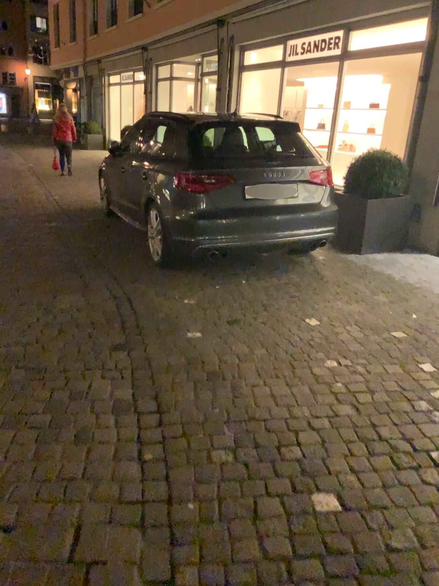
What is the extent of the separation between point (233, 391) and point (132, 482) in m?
0.81

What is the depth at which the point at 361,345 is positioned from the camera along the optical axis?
3086 mm

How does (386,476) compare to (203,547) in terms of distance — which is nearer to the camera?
(203,547)

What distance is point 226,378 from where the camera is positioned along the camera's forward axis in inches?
106

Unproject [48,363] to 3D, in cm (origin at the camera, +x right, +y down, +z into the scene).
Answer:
(-96, 43, 272)

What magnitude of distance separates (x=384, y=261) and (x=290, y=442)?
3.23m

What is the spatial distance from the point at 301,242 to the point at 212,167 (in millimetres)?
1039

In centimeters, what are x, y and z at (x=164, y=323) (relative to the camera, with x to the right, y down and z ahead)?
(-37, 25, 337)

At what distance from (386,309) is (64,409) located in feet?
8.11

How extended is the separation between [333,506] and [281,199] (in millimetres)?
2872

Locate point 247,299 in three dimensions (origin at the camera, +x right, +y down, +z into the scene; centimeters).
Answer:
(22, 10, 381)

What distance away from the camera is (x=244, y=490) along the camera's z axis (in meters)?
1.86

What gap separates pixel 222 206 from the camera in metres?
4.05

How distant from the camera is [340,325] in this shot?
3.39 m

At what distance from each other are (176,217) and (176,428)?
2.26 metres

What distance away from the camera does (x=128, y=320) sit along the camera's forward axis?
11.1 feet

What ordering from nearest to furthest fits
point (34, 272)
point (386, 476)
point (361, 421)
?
1. point (386, 476)
2. point (361, 421)
3. point (34, 272)

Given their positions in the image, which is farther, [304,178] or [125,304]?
[304,178]

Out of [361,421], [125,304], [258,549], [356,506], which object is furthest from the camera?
[125,304]

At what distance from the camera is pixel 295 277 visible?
14.2 ft

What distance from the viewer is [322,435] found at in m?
2.20

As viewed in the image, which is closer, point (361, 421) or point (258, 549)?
point (258, 549)

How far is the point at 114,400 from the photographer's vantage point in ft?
7.94
